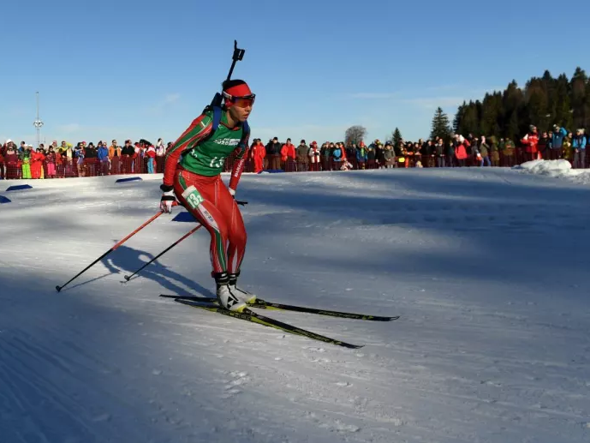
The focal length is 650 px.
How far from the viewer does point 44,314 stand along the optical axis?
16.0ft

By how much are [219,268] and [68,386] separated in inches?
78.7

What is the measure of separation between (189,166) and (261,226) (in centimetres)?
527

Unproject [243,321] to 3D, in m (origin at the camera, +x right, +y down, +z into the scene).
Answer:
(-0.37, 0.72, 4.68)

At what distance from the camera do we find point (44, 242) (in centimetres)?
918

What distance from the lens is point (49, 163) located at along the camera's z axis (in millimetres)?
27038

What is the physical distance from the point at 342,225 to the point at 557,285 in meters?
5.06

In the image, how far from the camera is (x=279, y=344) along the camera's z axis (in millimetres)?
4005

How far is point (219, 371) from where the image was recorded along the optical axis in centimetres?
348

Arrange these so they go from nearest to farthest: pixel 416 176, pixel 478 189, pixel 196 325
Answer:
pixel 196 325, pixel 478 189, pixel 416 176

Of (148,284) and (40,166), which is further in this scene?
(40,166)

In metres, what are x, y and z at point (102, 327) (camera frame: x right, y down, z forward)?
(-1.33, 0.73, 4.49)

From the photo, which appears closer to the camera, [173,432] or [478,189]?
[173,432]

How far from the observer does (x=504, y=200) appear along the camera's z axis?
13.4 metres

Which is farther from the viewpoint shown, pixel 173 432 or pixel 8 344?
pixel 8 344

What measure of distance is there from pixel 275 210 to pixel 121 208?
11.0 ft

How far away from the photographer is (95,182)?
21231 mm

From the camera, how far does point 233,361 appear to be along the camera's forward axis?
12.0 ft

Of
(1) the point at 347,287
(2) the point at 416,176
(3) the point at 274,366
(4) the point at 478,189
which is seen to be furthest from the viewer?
(2) the point at 416,176

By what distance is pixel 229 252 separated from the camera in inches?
206

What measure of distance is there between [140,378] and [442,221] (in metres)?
7.91

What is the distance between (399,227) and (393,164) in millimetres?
17765

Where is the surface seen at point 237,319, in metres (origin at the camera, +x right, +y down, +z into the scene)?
(-0.42, 0.72, 4.76)
